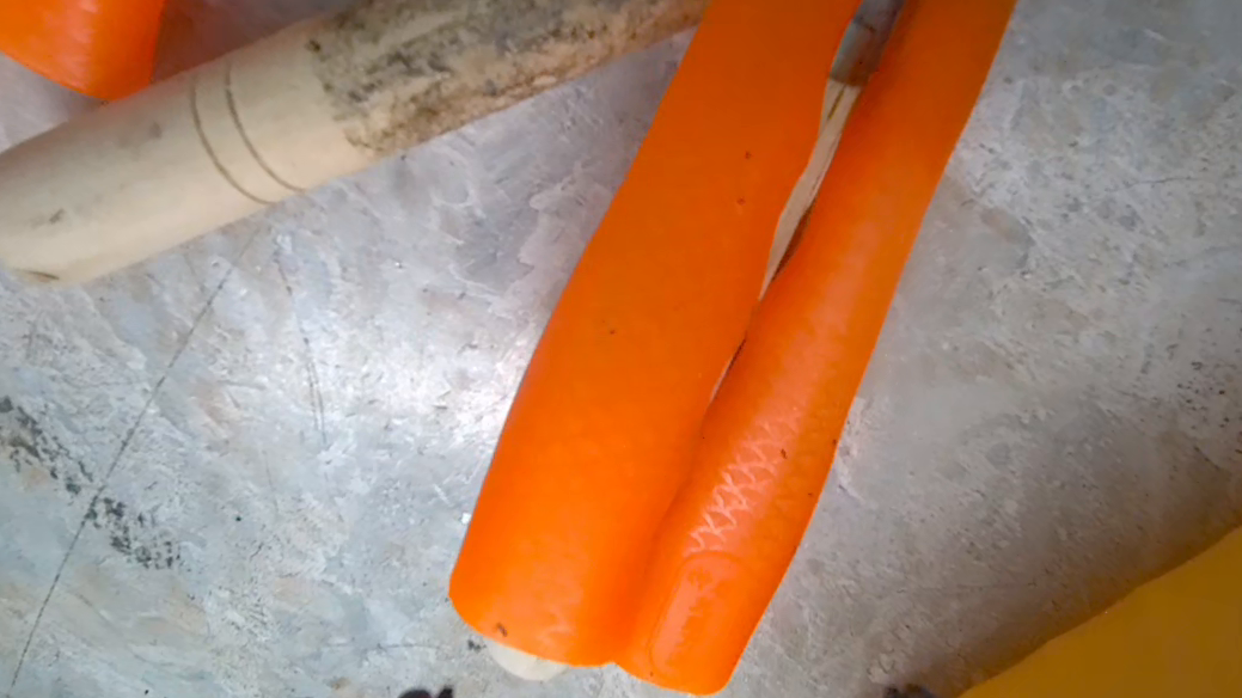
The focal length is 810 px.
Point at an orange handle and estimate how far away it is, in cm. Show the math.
Location: (654, 308)
Edges: (660, 109), (804, 165)
Apparent size = sqrt((804 - 660)^2 + (165 - 109)^2) = 155 px
Real size ≈ 2.2 cm
Depth = focal length * real size / apparent size = 810 * 2.2 / 155 = 11.5 cm
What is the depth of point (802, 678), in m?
0.194
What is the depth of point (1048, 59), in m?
0.136
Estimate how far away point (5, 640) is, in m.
0.202
